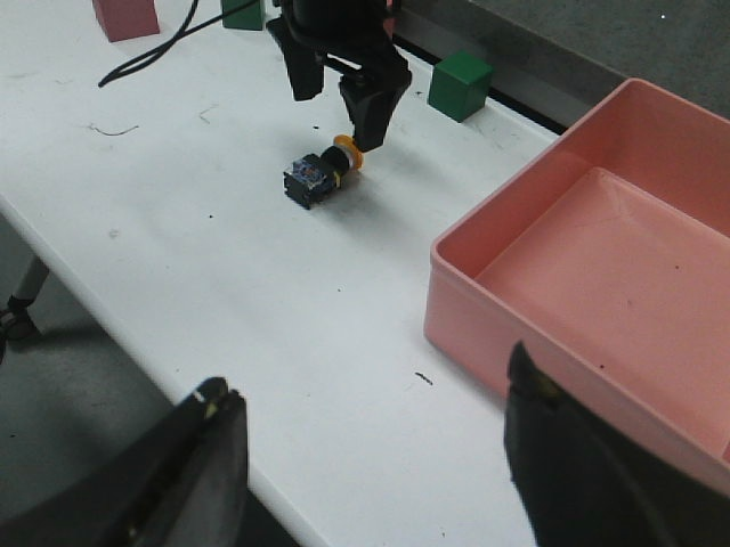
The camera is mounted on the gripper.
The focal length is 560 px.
Prompt: Give the horizontal offset in the image from the fingertips to the pink bin at (594, 259).
Response: 20.3 centimeters right, roughly.

Prompt: Work out how far the pink bin at (594, 259) is from the camera's viewpoint.
Response: Maybe 50.5 centimeters.

